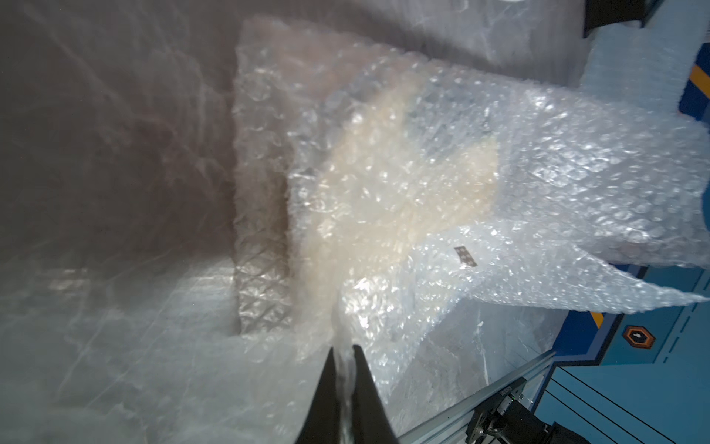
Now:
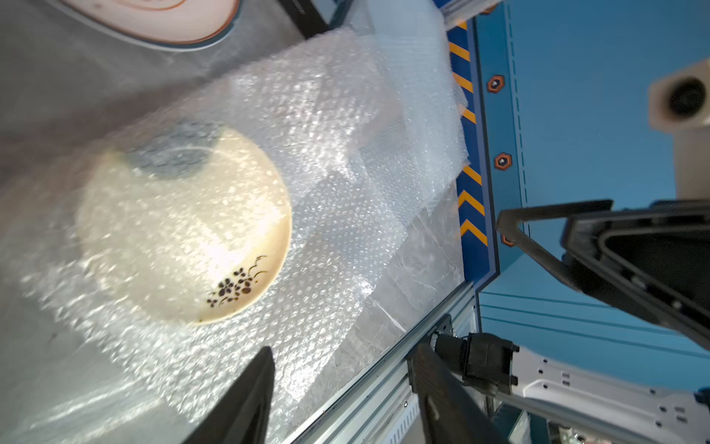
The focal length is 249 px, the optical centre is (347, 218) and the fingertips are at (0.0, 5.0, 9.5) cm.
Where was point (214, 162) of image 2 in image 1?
[456, 165]
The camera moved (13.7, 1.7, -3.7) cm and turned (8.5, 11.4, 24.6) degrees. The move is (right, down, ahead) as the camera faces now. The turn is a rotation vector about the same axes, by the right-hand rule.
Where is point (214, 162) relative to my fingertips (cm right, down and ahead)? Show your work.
In image 1: (456, 165)
Lens distortion: small
With the camera's turn undone = (456, 165) rotated by (-8.5, -11.4, -24.6) degrees = (379, 177)
Disparity in x = 379 - 214 = 165 px
Pixels from centre = 379 - 347 = 32 px
Depth = (focal length * move right - pixels from centre * move ahead) / disparity = (249 * 13.7 - 32 * (-3.7)) / 165 = (3411.3 - (-118.4)) / 165 = 3529.7 / 165 = 21.4 cm
Right of the camera: about -11.4 cm
Down from the camera: about -4.5 cm
From the fingertips = (right, down, depth) - fingertips = (-11.4, -4.5, 21.4) - (0.0, 5.0, 9.5) = (-11.4, -9.5, 11.9) cm
If I closed now, would that point be between the fingertips? no
